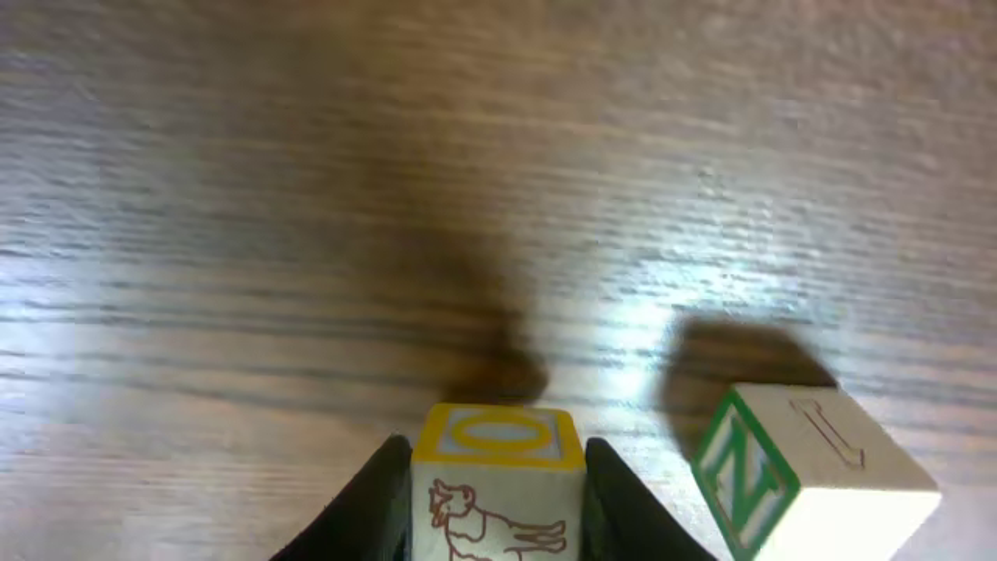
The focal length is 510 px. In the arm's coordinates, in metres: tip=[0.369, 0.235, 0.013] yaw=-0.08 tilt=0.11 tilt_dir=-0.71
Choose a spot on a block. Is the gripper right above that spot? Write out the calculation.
Block: pixel (496, 454)
Going straight down, the gripper lands at: (492, 464)
Offset right in the image ≈ 0.000 m
Offset up in the image ≈ 0.010 m
Image right, in the arm's axes = (cos(yaw), sin(yaw)) = (cos(-0.08), sin(-0.08)) = (0.997, -0.080)
Image up, in the arm's axes = (-sin(yaw), cos(yaw)) = (0.080, 0.997)
Move = offset right · image right + offset up · image up = 0.000 · (0.997, -0.080) + 0.010 · (0.080, 0.997) = (0.001, 0.010) m
Goal = tip + move = (0.369, 0.235) + (0.001, 0.010) = (0.370, 0.245) m
Length of the move = √(0.001² + 0.010²) = 0.010 m
Lined up (within 0.02 m)? 0.010 < 0.02, so yes
